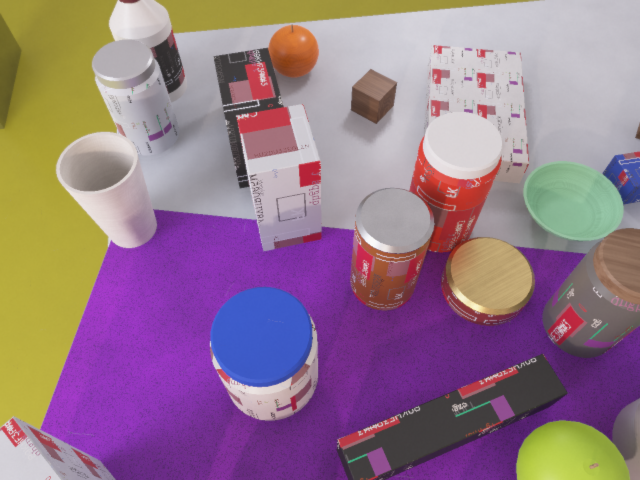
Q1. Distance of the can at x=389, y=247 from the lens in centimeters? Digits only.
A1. 44.9

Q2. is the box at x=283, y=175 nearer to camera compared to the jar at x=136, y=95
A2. Yes.

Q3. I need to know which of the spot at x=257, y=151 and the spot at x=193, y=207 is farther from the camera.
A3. spot at x=193, y=207

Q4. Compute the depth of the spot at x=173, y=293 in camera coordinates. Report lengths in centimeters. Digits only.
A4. 56.3

